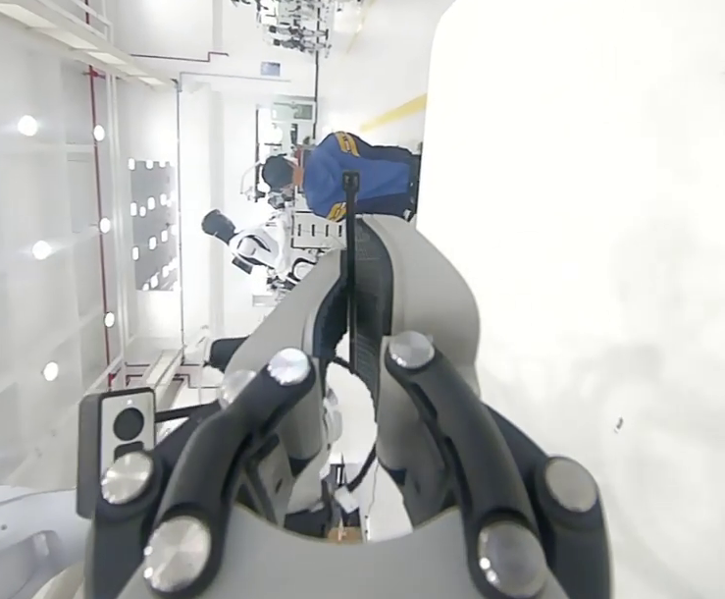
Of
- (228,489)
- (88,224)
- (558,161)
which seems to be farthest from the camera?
(88,224)

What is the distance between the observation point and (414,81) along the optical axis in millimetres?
2963

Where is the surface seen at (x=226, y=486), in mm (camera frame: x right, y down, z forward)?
(-21, 28, 70)

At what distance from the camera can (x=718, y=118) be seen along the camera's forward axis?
8.21 inches

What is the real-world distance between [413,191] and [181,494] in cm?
257.3

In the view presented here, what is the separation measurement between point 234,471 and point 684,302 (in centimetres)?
24.9

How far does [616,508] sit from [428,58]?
297.1 centimetres

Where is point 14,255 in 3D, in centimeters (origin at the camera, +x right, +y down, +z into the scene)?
(-408.2, -53.9, 494.7)

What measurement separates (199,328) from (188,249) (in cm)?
128.3

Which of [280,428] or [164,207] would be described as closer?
[280,428]

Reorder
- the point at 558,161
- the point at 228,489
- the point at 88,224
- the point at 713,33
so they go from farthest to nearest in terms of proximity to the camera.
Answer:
the point at 88,224, the point at 558,161, the point at 713,33, the point at 228,489

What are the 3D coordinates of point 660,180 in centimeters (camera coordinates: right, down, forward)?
(16.7, -6.9, 24.4)

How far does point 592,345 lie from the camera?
30.4cm

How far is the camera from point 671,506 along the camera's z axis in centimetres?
25.1

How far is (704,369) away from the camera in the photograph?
0.23 meters

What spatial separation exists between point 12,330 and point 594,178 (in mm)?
6267

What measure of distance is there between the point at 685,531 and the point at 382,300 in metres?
0.24

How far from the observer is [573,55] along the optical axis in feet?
1.02

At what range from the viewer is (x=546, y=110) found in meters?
0.34

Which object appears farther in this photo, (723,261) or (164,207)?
(164,207)

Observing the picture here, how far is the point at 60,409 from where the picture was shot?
5685mm

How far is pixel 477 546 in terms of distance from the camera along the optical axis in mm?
62

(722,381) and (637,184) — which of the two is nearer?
(722,381)
